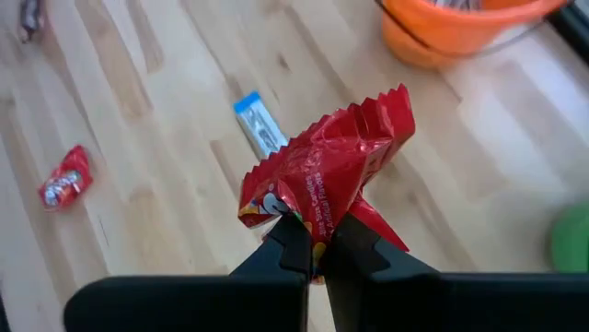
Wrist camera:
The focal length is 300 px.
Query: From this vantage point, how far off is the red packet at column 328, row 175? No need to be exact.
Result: 8 cm.
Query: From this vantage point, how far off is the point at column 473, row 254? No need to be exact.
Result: 31 cm.
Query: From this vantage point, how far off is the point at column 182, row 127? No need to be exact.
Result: 38 cm.
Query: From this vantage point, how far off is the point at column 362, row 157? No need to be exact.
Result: 8 cm.
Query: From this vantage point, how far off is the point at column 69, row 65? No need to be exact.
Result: 42 cm.
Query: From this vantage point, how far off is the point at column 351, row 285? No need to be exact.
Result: 7 cm.
